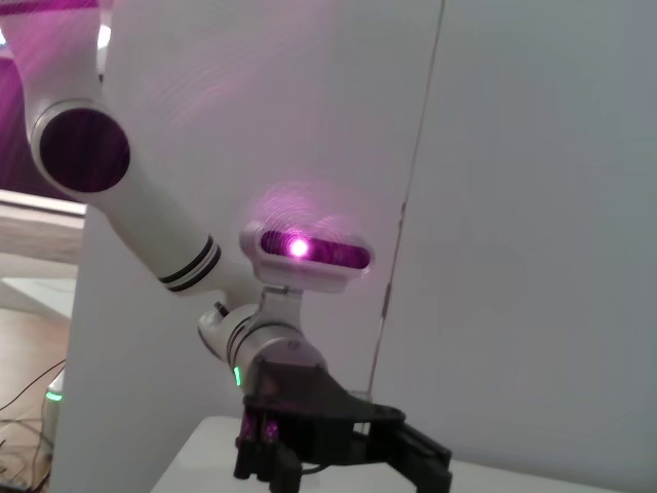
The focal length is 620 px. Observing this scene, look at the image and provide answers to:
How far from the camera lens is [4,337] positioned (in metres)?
1.512

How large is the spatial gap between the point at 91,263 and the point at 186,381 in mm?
174

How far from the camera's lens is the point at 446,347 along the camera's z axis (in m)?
0.729

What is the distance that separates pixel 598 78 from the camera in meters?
0.670

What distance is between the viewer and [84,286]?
0.716m

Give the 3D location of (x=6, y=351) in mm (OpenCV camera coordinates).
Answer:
(-790, 249, 1508)

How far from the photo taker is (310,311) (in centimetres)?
73.8

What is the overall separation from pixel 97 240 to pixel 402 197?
0.349 m

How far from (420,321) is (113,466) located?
40.2 centimetres

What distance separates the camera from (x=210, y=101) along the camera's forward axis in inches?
27.34

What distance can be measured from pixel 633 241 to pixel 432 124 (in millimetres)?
260

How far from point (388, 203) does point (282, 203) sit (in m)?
0.121

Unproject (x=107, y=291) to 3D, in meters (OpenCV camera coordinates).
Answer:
(-0.261, 0.049, 0.716)

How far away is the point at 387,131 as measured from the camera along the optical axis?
691mm

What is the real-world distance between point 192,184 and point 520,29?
15.60 inches

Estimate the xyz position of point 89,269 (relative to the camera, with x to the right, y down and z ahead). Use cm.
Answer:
(-27.9, 2.5, 71.2)

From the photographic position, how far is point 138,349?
2.385 ft

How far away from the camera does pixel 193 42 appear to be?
2.264 feet
